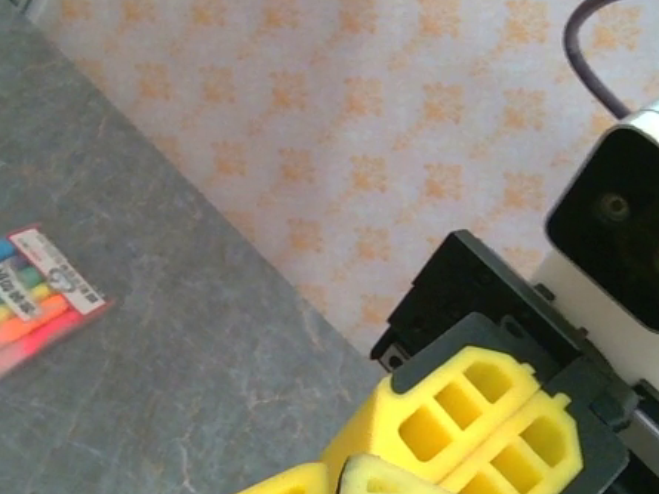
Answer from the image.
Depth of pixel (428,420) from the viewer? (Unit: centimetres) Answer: 13.2 centimetres
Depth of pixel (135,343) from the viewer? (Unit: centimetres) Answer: 50.8 centimetres
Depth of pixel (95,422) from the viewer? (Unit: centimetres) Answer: 43.2 centimetres
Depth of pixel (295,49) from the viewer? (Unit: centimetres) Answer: 71.4 centimetres
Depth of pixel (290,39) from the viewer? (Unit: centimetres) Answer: 71.1 centimetres
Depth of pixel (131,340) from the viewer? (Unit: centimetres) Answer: 50.8 centimetres
